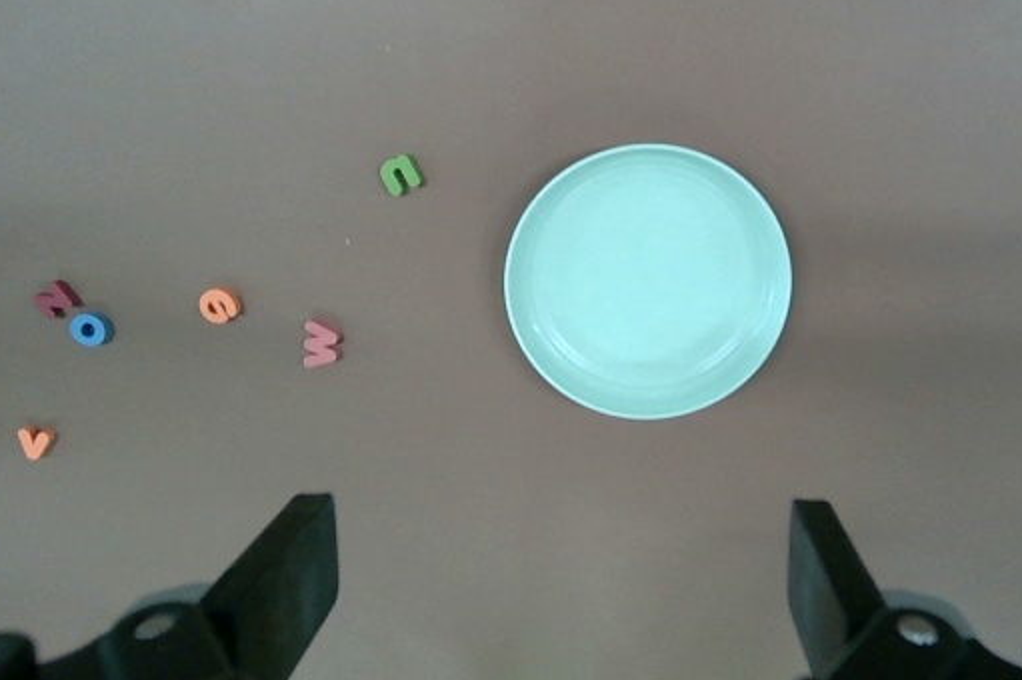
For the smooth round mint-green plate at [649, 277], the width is 20 cm.
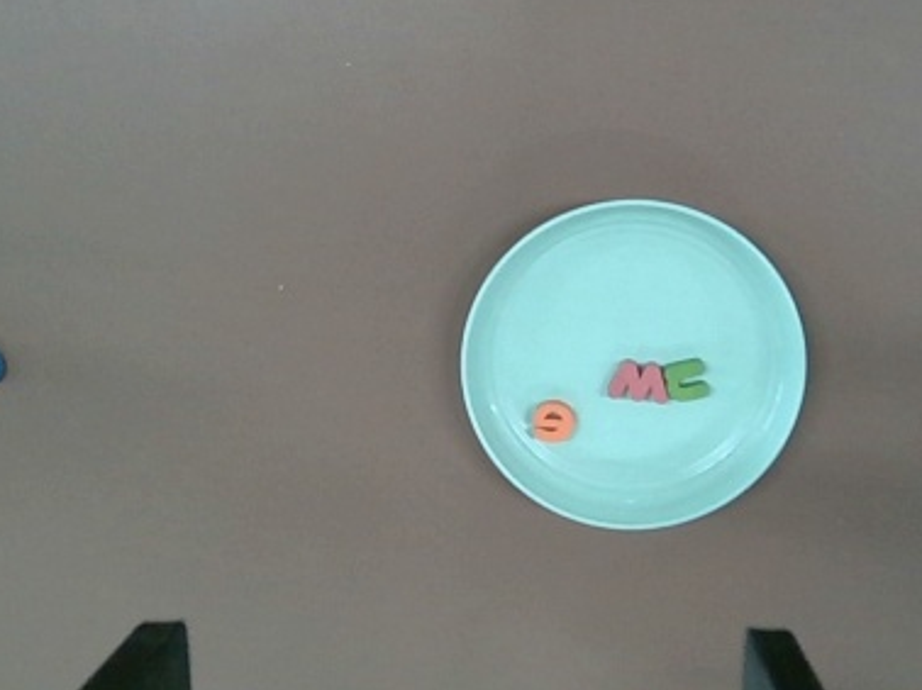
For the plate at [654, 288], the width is 20 cm.
